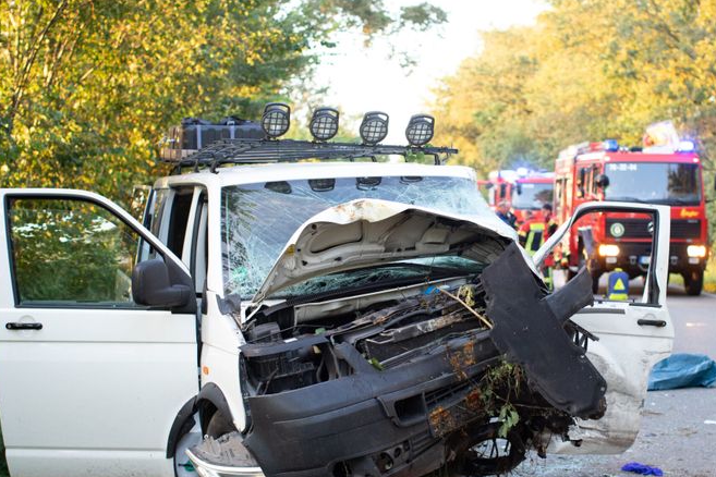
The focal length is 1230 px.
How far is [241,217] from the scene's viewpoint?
22.7 feet

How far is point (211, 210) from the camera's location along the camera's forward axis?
6.89 metres

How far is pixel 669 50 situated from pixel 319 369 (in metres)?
33.7

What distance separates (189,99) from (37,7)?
433cm

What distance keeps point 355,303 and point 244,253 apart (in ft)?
2.46

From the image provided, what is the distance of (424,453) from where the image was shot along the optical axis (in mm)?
5761

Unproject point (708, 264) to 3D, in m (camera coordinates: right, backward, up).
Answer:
(9.94, -34.30, -0.72)

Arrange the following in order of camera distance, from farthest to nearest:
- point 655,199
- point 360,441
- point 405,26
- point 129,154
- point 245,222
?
1. point 405,26
2. point 655,199
3. point 129,154
4. point 245,222
5. point 360,441

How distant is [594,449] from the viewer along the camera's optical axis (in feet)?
21.5

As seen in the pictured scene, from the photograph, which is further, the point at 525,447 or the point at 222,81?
the point at 222,81

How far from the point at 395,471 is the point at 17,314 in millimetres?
2358

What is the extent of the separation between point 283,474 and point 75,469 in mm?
1652

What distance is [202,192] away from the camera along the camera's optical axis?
7302 mm

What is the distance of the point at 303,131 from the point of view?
5676 centimetres

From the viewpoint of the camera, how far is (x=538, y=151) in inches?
2592

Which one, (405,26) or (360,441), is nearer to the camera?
(360,441)

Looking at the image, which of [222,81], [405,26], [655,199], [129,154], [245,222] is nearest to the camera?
[245,222]

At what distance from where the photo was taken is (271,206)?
7015mm

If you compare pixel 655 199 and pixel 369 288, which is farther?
pixel 655 199

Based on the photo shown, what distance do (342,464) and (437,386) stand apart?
0.57m

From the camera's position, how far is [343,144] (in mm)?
8121

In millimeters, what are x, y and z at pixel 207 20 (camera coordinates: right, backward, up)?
(-2087, -17280, 3038)

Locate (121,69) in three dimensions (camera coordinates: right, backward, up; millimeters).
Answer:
(-2795, -14747, 2004)
